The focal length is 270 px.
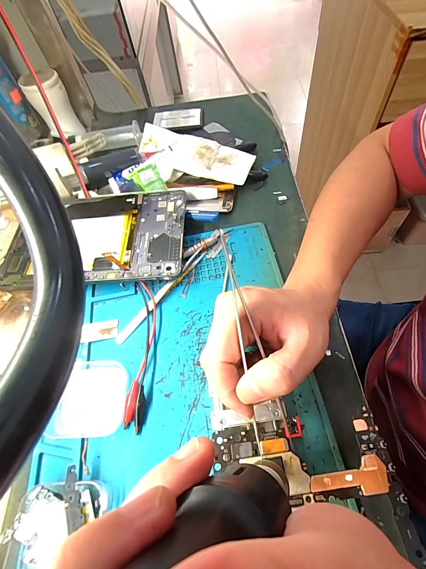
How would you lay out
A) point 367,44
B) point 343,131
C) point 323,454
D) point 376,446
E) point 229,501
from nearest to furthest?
point 229,501 < point 376,446 < point 323,454 < point 367,44 < point 343,131

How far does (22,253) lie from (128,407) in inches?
8.94

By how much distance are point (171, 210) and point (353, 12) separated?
34.21 inches

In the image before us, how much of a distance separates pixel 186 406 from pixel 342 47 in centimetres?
109.3

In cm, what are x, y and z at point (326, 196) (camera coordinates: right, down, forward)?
(12.2, -9.1, 28.3)

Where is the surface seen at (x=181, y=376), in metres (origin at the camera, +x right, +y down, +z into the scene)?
(-0.028, 0.087, 0.243)

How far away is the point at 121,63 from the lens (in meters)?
0.956

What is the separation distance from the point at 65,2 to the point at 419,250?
135.8 cm

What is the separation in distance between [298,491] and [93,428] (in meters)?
0.170

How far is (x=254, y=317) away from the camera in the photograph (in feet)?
0.533

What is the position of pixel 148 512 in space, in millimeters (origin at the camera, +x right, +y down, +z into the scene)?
(-16, 56, 61)

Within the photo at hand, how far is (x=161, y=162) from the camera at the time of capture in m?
0.371

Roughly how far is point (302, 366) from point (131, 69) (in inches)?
44.52

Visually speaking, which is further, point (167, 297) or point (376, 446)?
point (167, 297)

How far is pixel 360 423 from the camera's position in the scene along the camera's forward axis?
0.177 meters

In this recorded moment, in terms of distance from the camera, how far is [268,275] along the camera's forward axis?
0.948 ft

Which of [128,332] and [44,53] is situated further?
[44,53]

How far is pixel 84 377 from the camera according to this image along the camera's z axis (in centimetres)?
24.8

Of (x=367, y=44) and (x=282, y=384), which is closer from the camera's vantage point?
(x=282, y=384)

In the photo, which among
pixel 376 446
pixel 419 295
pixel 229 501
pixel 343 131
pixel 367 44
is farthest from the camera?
pixel 419 295

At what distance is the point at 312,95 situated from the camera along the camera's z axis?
0.988 meters

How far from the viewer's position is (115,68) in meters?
0.426

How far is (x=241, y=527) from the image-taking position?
0.207 feet
